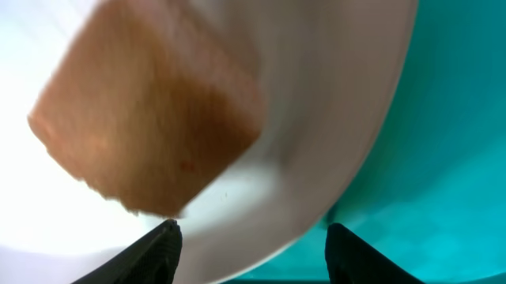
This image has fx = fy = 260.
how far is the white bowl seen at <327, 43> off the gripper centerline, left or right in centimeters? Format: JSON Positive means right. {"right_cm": 2.0}
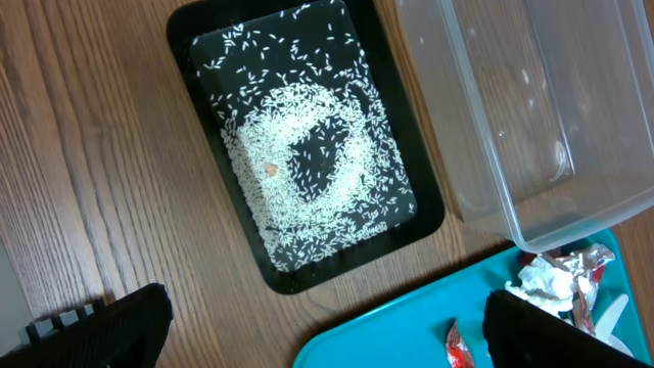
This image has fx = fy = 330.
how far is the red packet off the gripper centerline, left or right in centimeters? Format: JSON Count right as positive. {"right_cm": 14.1}
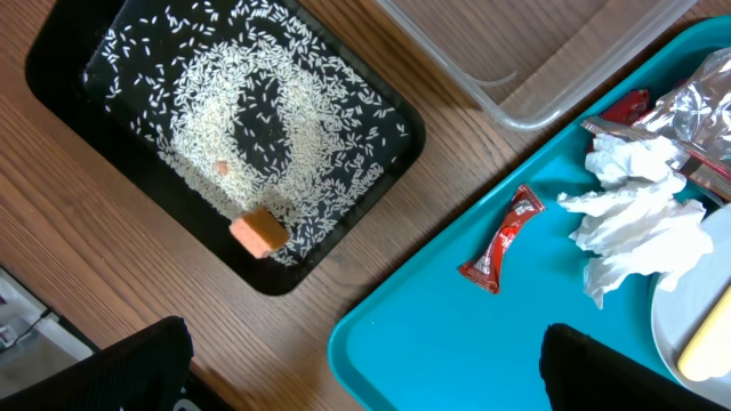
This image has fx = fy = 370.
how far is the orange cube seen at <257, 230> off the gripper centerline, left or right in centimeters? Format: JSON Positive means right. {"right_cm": -8.5}
